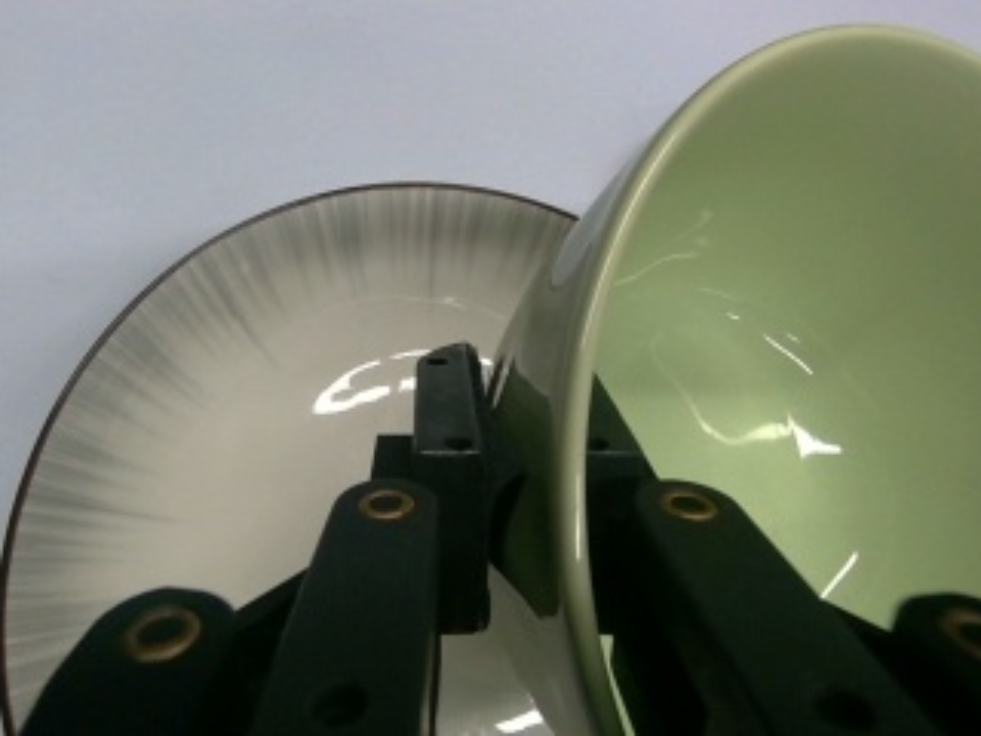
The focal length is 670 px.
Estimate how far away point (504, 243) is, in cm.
17.9
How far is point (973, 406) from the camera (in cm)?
15.4
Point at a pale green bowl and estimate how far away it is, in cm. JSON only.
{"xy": [807, 289], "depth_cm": 16.6}
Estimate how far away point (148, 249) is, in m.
0.185
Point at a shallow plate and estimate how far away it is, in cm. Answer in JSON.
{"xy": [240, 384], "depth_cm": 16.7}
